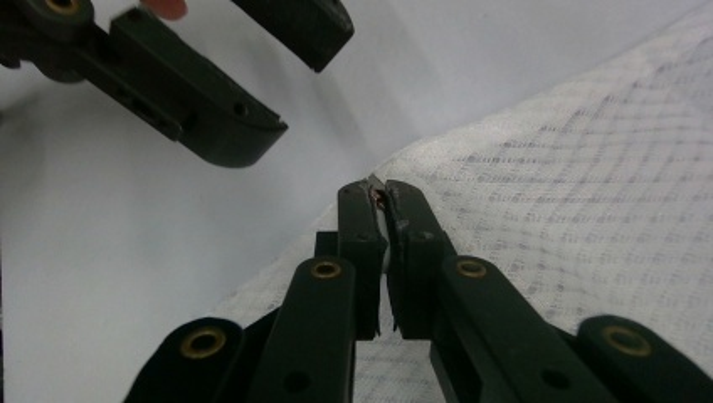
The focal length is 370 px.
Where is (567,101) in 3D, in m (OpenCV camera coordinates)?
(0.077, -0.036, 0.133)

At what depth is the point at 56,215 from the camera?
0.588 feet

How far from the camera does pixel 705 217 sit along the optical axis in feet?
0.355

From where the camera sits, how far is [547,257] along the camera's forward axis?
0.115 m

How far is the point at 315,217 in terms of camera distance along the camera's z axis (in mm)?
144

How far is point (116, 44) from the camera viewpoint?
0.079 meters

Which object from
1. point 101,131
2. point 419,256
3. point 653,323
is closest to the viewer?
point 419,256

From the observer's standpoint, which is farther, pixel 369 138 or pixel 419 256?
pixel 369 138

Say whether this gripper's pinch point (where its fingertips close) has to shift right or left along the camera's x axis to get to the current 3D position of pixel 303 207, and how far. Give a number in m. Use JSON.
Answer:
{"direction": "left", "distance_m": 0.030}

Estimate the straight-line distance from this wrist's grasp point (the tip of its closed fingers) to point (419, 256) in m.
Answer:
0.041

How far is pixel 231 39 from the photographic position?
0.614 feet

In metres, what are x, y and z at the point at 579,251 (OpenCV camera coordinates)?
(0.070, 0.016, 0.114)

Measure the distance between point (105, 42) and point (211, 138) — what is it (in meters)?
0.030

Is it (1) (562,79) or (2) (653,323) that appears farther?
(1) (562,79)

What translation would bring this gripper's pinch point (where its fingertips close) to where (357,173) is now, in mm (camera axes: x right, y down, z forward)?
(-8, -18, 35)

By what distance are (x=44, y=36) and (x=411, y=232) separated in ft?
0.285

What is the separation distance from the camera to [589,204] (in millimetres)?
118

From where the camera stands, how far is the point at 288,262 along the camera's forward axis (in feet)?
0.456

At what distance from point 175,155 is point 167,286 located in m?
0.062

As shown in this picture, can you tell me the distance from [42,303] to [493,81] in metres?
0.217

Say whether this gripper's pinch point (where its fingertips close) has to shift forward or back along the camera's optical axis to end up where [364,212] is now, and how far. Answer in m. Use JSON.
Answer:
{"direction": "back", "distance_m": 0.029}

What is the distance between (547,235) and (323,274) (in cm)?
8.4

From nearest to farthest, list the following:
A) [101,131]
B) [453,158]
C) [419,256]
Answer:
1. [419,256]
2. [453,158]
3. [101,131]

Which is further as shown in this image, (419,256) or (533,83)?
(533,83)

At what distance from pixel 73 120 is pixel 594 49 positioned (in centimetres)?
25.6

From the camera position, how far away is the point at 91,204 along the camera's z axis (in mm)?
176

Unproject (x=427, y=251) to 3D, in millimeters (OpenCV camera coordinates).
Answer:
(14, 10, 72)
